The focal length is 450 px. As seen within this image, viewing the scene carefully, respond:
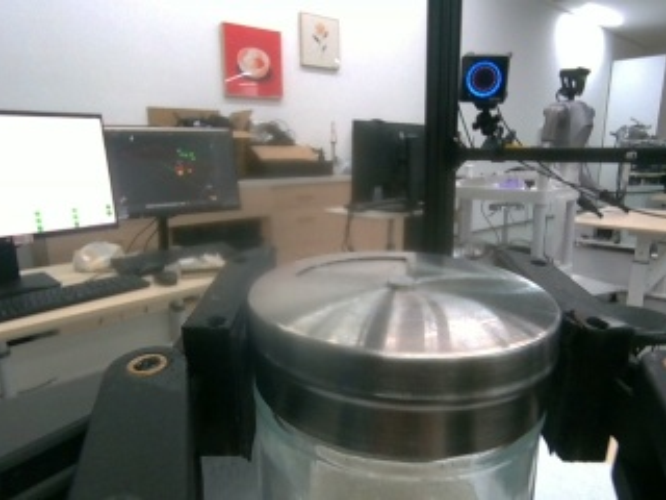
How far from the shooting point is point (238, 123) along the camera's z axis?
3.047 metres

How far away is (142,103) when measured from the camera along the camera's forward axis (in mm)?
2801

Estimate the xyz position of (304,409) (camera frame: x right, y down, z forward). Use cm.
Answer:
(-0.4, 2.4, 6.9)

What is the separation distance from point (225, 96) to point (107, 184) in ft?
6.226

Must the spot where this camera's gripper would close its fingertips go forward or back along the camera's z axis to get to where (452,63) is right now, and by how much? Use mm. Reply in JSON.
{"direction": "forward", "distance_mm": 1297}

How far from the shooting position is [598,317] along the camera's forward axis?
0.075 m

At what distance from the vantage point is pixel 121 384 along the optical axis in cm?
6.5

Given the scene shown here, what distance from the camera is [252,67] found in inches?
126.80

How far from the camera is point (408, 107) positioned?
4142mm

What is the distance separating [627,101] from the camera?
219.62 inches

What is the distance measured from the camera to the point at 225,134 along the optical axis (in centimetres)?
171.2

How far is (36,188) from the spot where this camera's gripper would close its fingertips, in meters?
1.471

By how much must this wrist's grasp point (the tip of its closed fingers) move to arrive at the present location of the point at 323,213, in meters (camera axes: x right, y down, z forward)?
(-0.076, -0.264, 3.087)

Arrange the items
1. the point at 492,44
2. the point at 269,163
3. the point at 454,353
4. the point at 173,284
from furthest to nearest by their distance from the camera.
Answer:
the point at 492,44 → the point at 269,163 → the point at 173,284 → the point at 454,353

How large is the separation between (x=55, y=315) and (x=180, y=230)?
148.6cm

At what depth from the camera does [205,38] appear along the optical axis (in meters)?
2.965

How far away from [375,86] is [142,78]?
192.2 centimetres

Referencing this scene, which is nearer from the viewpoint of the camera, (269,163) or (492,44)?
(269,163)

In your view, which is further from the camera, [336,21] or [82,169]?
[336,21]

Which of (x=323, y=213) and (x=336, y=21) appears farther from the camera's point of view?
(x=336, y=21)

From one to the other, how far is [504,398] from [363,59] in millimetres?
4034

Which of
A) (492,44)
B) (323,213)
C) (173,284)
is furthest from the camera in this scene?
(492,44)

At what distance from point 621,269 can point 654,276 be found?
107.9cm

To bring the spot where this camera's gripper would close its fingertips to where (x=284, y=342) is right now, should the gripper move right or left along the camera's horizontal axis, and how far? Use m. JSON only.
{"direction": "left", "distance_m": 0.018}

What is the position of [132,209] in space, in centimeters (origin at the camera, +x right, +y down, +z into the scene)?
(-68.9, -13.9, 155.6)

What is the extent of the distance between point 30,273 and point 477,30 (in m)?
4.536

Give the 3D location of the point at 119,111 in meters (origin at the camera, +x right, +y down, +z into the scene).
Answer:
(-1.284, -0.833, 2.729)
